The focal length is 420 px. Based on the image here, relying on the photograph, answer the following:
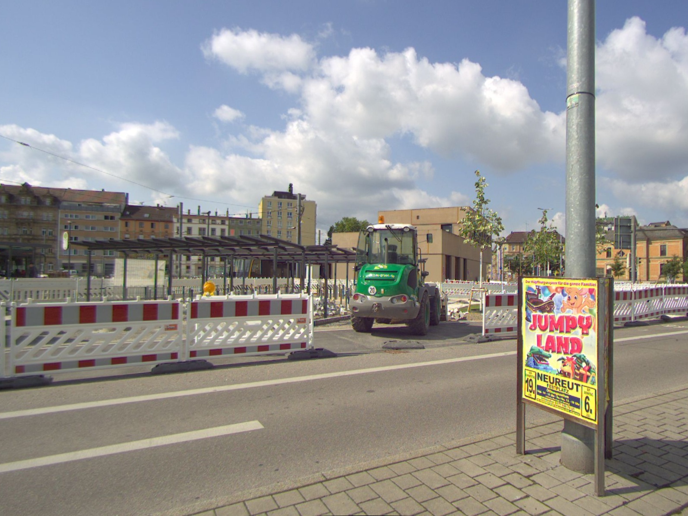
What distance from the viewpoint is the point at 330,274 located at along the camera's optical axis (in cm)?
3426

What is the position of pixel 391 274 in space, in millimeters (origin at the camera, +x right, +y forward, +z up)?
(1122, 9829, -382)

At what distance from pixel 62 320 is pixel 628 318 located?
14.3 metres

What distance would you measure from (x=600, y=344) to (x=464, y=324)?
361 centimetres

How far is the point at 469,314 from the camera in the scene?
14.3m

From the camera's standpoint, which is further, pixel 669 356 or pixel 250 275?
pixel 250 275

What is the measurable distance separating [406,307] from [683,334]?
668 cm

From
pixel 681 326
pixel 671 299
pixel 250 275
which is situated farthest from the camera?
pixel 250 275

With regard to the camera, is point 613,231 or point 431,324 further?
point 613,231

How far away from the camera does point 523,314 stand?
2.97m

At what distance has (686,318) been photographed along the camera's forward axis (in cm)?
1331

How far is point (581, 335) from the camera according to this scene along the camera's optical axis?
32.4 feet

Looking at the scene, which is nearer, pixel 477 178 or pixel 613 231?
pixel 477 178

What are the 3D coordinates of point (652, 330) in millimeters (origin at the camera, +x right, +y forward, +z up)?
(7994, 10506, -1796)

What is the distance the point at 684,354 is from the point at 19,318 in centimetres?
1048

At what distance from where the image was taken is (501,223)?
17582 millimetres

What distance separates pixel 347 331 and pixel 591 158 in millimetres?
8062

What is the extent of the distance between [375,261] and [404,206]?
3161 centimetres

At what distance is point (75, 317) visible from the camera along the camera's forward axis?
6.23m

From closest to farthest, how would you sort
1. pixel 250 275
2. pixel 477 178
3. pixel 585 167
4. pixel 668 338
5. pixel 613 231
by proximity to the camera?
pixel 585 167 < pixel 668 338 < pixel 477 178 < pixel 250 275 < pixel 613 231

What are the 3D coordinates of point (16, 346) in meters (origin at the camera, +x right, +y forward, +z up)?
(-6.06, 8.23, -1.59)

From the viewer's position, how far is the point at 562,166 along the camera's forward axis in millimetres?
2804

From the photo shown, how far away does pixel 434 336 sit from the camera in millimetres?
9765
